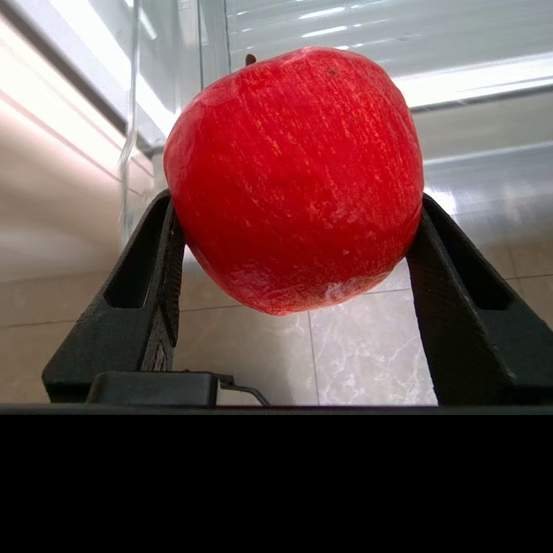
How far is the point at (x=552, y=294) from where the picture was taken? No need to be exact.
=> approximately 1.07 m
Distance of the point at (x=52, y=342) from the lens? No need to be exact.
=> approximately 1.17 m
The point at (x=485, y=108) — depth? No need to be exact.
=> approximately 0.42 m
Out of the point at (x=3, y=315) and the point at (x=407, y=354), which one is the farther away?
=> the point at (x=3, y=315)
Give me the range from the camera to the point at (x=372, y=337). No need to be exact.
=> approximately 1.08 m
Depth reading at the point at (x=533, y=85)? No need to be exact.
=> approximately 0.41 m
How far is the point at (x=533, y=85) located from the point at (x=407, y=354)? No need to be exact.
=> approximately 0.85 m
